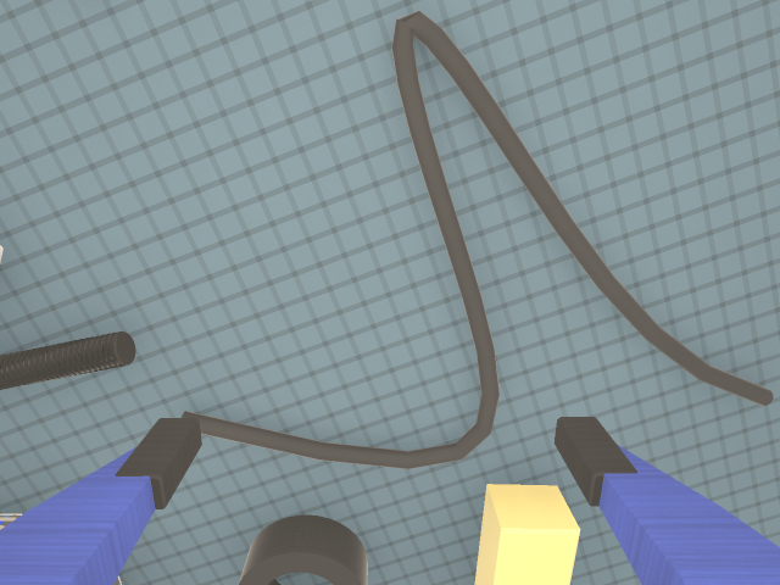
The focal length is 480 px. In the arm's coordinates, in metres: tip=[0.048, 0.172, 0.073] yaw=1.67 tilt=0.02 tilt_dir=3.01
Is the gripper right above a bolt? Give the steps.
Bolt: at (66, 360)
Spot straight below the gripper: (379, 348)
Offset right in the image ~ -0.102 m
Offset up in the image ~ 0.001 m
Image right, in the arm's axes = (cos(yaw), sin(yaw)) = (cos(1.67), sin(1.67)) = (-0.099, 0.995)
Image up, in the arm's axes = (-sin(yaw), cos(yaw)) = (-0.995, -0.099)
Move = offset right * image right + offset up * image up = -0.102 * (-0.099, 0.995) + 0.001 * (-0.995, -0.099) = (0.009, -0.102) m
New position = tip + move = (0.048, 0.172) + (0.009, -0.102) = (0.057, 0.070) m
Length of the move = sqrt(0.009**2 + (-0.102)**2) = 0.102 m
Lined up (within 0.02 m)? 0.102 >= 0.02, so no
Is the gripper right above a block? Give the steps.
Block: at (525, 536)
Spot straight below the gripper: (379, 348)
Offset right in the image ~ 0.052 m
Offset up in the image ~ -0.060 m
Image right, in the arm's axes = (cos(yaw), sin(yaw)) = (cos(1.67), sin(1.67)) = (-0.099, 0.995)
Image up, in the arm's axes = (-sin(yaw), cos(yaw)) = (-0.995, -0.099)
Move = offset right * image right + offset up * image up = 0.052 * (-0.099, 0.995) + (-0.060) * (-0.995, -0.099) = (0.055, 0.058) m
New position = tip + move = (0.048, 0.172) + (0.055, 0.058) = (0.103, 0.230) m
Length of the move = sqrt(0.055**2 + 0.058**2) = 0.080 m
Lined up (within 0.02 m)? 0.080 >= 0.02, so no
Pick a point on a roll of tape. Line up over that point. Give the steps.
Roll of tape: at (306, 552)
Spot straight below the gripper: (379, 348)
Offset right in the image ~ -0.026 m
Offset up in the image ~ -0.074 m
Image right, in the arm's axes = (cos(yaw), sin(yaw)) = (cos(1.67), sin(1.67)) = (-0.099, 0.995)
Image up, in the arm's axes = (-sin(yaw), cos(yaw)) = (-0.995, -0.099)
Move = offset right * image right + offset up * image up = -0.026 * (-0.099, 0.995) + (-0.074) * (-0.995, -0.099) = (0.076, -0.019) m
New position = tip + move = (0.048, 0.172) + (0.076, -0.019) = (0.124, 0.153) m
Length of the move = sqrt(0.076**2 + (-0.019)**2) = 0.078 m
Already lined up (within 0.02 m)? 0.078 >= 0.02, so no
